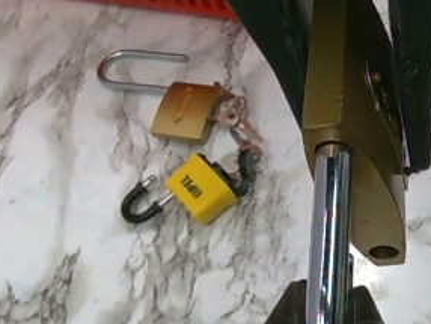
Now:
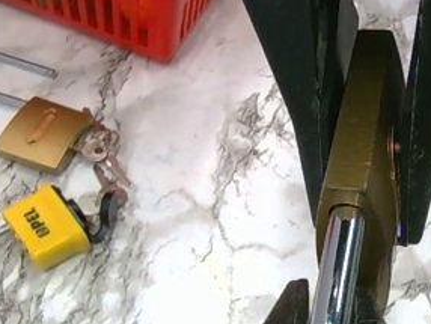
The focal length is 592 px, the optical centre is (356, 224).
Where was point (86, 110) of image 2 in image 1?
[217, 84]
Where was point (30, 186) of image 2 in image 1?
[184, 157]
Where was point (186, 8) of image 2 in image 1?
out of view
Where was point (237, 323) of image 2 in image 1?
hidden
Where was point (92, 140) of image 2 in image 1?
[225, 109]
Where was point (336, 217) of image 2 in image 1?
moved
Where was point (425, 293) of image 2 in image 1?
out of view
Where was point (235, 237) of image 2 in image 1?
hidden
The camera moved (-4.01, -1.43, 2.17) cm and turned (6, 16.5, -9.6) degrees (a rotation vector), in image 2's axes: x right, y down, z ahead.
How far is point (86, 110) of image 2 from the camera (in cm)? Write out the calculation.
Same point in image 1: (217, 84)
Lens distortion: small
With the camera's turn undone = (217, 84) rotated by (-6, -16.5, 9.6) degrees = (49, 98)
Shift in x = 49 - 86 = -37 px
Pixels from centre = 49 - 356 = -307 px
Depth = (focal length * move right - pixels from centre * move ahead) / shift = (592 * (-4.01) - (-307) * 2.17) / (-37) = (-2373.92 - (-666.19)) / (-37) = -1707.73 / (-37) = 46.2 cm
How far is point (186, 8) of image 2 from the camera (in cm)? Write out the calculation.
Same point in image 1: out of view, so can't triangulate
Estimated depth ≈ 47.5 cm
